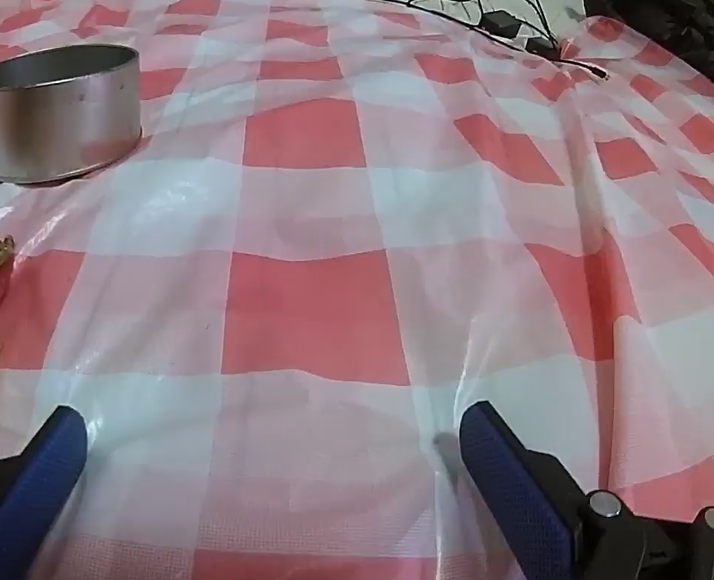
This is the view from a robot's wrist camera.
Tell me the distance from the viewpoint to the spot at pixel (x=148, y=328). 13.3 centimetres.
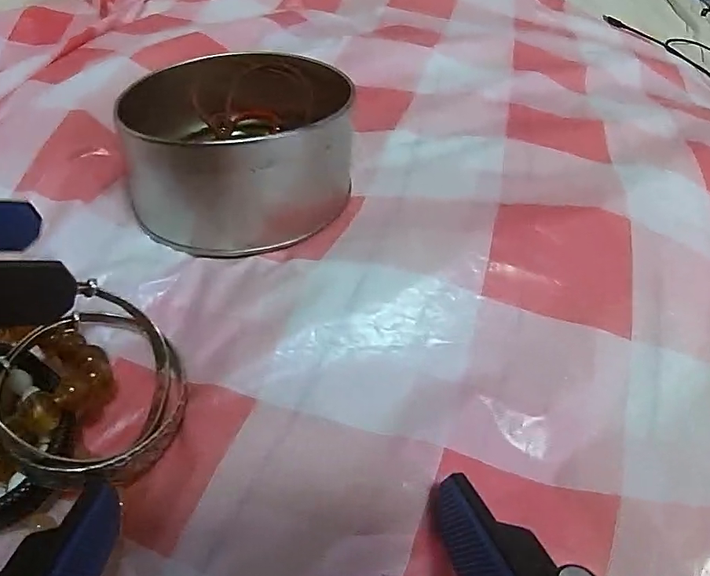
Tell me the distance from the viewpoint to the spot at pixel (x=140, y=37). 33.2 centimetres.
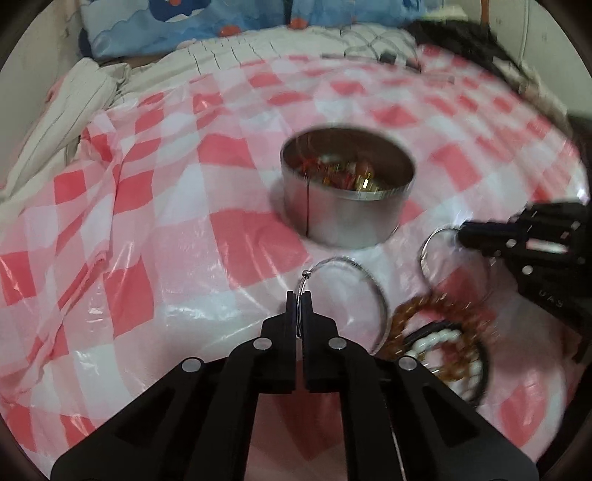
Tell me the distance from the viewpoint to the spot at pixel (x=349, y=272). 14.8 centimetres.
